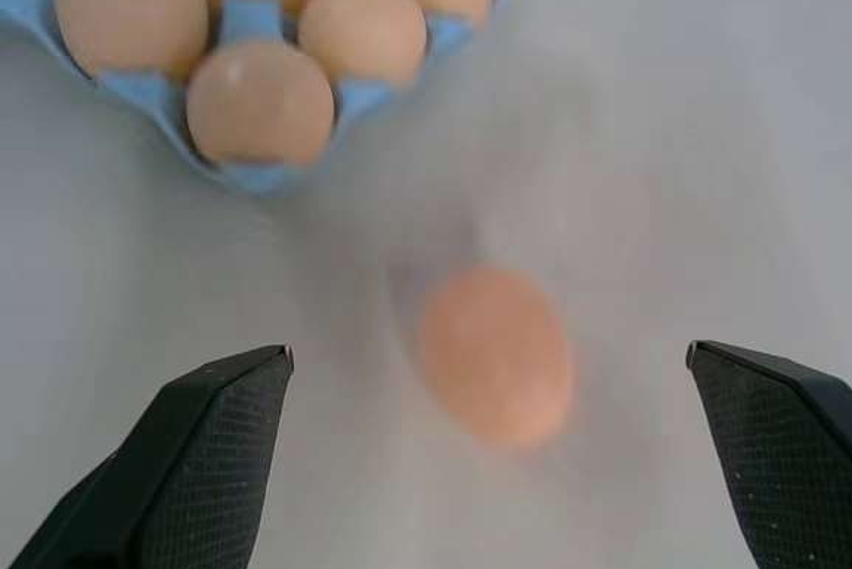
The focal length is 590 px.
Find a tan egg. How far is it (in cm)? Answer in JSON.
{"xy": [260, 102], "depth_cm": 16.6}
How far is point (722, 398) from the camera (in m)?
0.092
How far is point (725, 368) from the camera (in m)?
0.091
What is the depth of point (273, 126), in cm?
17.0
